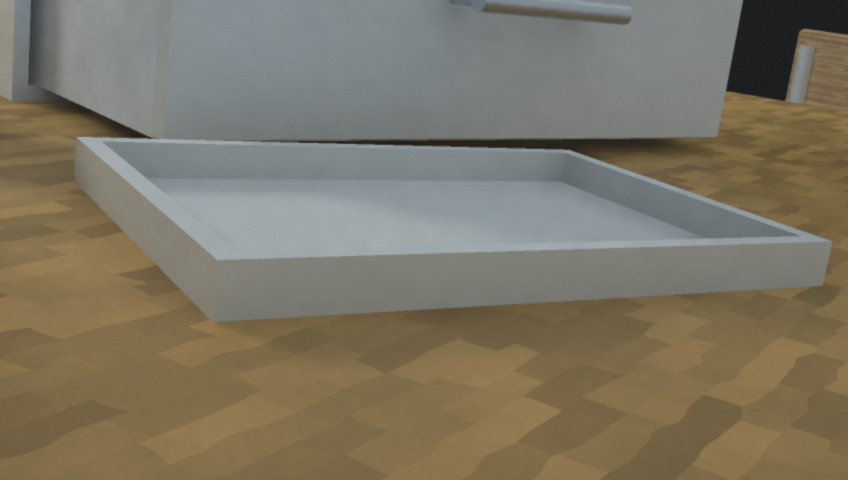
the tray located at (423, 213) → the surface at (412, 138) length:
134 mm
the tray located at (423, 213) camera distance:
435 mm
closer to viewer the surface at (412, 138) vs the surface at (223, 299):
The surface at (223, 299)
